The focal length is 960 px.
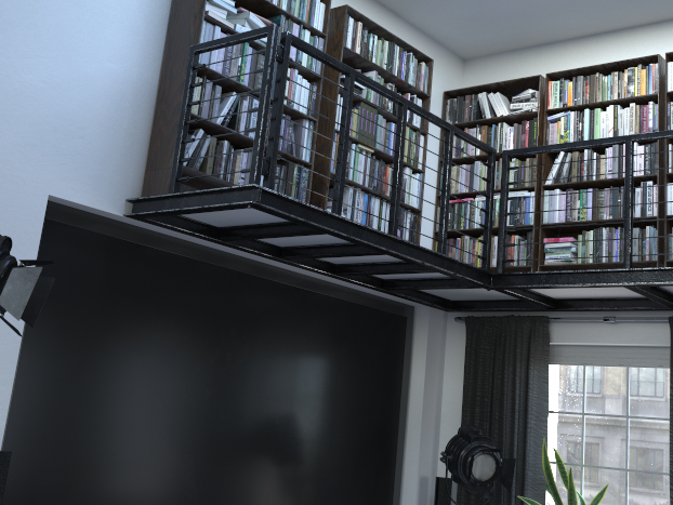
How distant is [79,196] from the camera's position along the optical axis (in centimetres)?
488

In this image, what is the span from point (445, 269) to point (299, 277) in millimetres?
1066

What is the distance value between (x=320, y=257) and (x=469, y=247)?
1.76m

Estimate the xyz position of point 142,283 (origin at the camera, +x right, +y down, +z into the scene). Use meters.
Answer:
(-1.07, 0.17, 5.32)

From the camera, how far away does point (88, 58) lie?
16.2 ft

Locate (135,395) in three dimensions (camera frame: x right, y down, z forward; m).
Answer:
(-1.08, 0.76, 5.26)

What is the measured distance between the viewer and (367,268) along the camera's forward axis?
618cm

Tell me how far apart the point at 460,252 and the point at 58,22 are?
355 cm

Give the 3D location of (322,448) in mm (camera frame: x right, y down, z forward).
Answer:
(-88, 1277, 6440)

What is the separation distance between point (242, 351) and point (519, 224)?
7.49 ft

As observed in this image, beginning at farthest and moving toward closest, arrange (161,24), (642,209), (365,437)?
(365,437) > (642,209) > (161,24)

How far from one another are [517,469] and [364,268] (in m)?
1.80

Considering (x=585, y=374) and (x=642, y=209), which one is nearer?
(x=642, y=209)

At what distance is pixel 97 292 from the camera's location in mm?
5090

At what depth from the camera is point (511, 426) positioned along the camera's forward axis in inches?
268

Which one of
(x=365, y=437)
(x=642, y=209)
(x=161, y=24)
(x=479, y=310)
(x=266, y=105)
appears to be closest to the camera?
(x=266, y=105)

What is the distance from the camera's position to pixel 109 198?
198 inches

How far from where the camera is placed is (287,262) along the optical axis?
235 inches

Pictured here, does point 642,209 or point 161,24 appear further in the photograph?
point 642,209

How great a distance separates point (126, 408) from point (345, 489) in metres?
1.98

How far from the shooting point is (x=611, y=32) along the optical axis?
704 cm

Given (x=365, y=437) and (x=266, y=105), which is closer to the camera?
(x=266, y=105)

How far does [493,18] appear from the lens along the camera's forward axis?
7028mm
